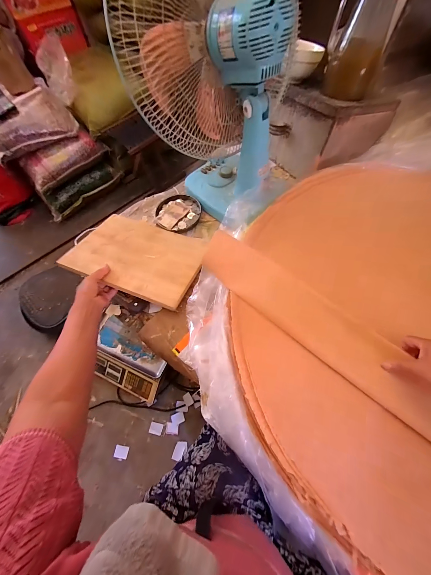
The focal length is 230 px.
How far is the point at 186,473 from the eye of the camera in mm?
441

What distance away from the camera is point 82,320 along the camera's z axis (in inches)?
17.06

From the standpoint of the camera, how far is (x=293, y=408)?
0.39 meters

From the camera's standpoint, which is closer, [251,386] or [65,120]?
[251,386]

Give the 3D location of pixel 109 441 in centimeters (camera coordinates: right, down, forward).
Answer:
(-38.2, 55.2, 81.2)

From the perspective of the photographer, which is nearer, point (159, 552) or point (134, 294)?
point (159, 552)

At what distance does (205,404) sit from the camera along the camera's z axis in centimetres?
44.2

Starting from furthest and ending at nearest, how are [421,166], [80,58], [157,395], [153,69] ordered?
[80,58] > [157,395] > [421,166] > [153,69]

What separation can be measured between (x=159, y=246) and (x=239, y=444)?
18.63 inches

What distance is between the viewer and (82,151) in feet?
3.88

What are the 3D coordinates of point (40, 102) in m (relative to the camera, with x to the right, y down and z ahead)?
(-0.821, -0.865, 1.059)

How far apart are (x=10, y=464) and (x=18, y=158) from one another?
141.2 centimetres

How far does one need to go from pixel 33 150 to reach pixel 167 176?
0.67 metres

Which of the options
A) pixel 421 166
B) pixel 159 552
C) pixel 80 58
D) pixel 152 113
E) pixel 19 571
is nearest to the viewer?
pixel 19 571

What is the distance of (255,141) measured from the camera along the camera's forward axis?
50.0 centimetres

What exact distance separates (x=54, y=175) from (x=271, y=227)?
1202mm

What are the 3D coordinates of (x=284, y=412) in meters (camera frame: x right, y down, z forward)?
(0.120, 0.215, 0.390)

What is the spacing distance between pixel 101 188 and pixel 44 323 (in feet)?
2.75

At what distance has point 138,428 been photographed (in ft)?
2.73

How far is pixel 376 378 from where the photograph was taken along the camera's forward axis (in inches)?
15.93

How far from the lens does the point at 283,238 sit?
59.3 cm

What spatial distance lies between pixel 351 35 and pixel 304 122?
0.618 ft

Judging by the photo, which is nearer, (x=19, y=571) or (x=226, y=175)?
(x=19, y=571)
